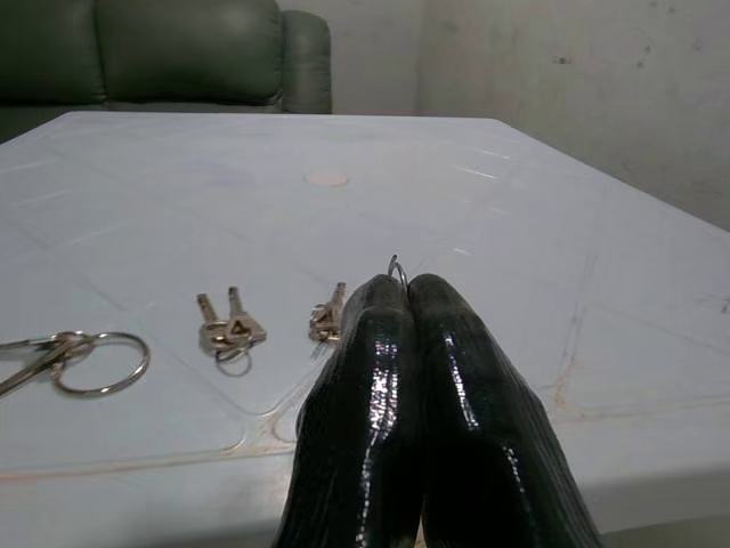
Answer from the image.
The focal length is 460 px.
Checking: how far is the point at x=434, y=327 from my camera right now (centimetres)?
Roughly 7.3 cm

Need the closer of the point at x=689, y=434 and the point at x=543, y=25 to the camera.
The point at x=689, y=434

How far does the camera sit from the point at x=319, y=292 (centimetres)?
Roughly 31.4 cm

